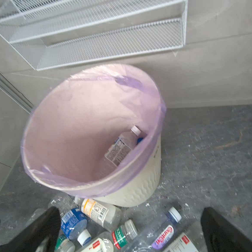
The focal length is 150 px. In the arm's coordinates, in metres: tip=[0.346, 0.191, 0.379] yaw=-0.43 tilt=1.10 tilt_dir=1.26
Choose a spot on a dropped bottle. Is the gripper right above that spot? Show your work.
Dropped bottle: pixel (123, 146)
Spot straight below the gripper: (159, 232)
Offset right in the picture: about -0.083 m
Offset up in the picture: about 0.206 m
Picture right, in the arm's axes = (cos(yaw), sin(yaw)) = (cos(-0.43), sin(-0.43)) = (0.909, -0.417)
Picture up, in the arm's axes = (-sin(yaw), cos(yaw)) = (0.417, 0.909)
Move = offset right * picture right + offset up * picture up = -0.083 * (0.909, -0.417) + 0.206 * (0.417, 0.909) = (0.010, 0.222) m
Goal = tip + move = (0.346, 0.191) + (0.010, 0.222) = (0.356, 0.413) m
Distance to move = sqrt(0.010^2 + 0.222^2) = 0.222 m
Lined up (within 0.02 m)? 0.222 >= 0.02, so no
